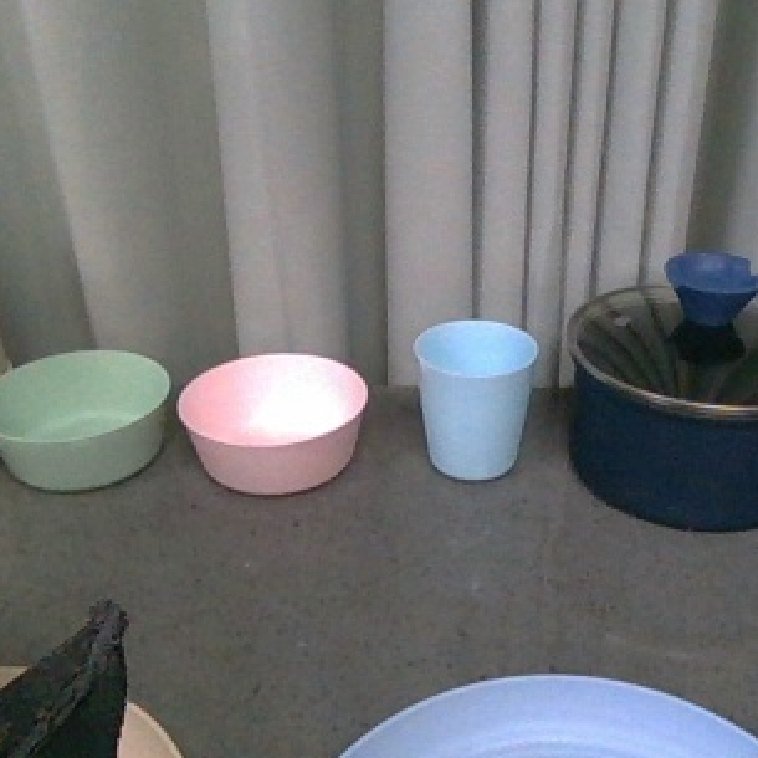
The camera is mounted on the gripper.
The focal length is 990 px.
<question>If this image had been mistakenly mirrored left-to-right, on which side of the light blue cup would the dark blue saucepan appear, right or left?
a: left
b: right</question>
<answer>a</answer>
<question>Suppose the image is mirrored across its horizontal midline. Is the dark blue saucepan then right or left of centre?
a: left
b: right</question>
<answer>b</answer>
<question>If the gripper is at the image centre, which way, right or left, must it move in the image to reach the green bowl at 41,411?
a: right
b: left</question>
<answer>b</answer>
